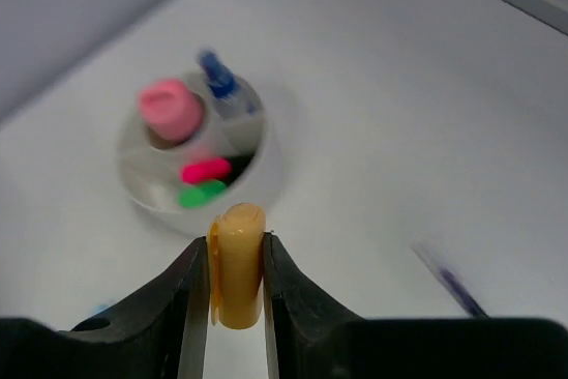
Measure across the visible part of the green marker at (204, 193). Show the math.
True span ~ 4.1 cm
Edges: (178, 202), (226, 186)
Span in the image = sqrt((226 - 178)**2 + (202 - 186)**2) = 51 px
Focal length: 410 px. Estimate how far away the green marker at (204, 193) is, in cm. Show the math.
Depth = focal length * true span / span in the image = 410 * 4.1 / 51 = 33.0 cm
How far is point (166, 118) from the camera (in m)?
0.307
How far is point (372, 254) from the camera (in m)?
0.365
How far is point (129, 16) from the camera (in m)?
0.609
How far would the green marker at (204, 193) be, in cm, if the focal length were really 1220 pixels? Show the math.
Depth = focal length * true span / span in the image = 1220 * 4.1 / 51 = 98.1 cm
